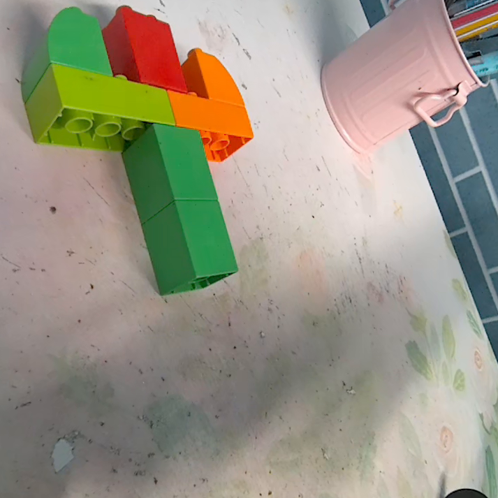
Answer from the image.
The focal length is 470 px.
Turned upside down by a half turn, would the image show the pink cup at pixel (x=401, y=75) in its right half? -> no
With a barrier placed midway between the green brick at pixel (x=186, y=238) and the pink cup at pixel (x=401, y=75), which side of it in the image, left or right, would the arm reach to grab the pink cup at pixel (x=401, y=75)? -> right
A gripper starting at the camera moves straight at a fixed speed. Which of the green brick at pixel (x=186, y=238) or the pink cup at pixel (x=401, y=75) takes more time to reach? -> the pink cup
Sorting items by how far they are from the camera, farthest first, does the pink cup at pixel (x=401, y=75) come after the green brick at pixel (x=186, y=238)? -> no
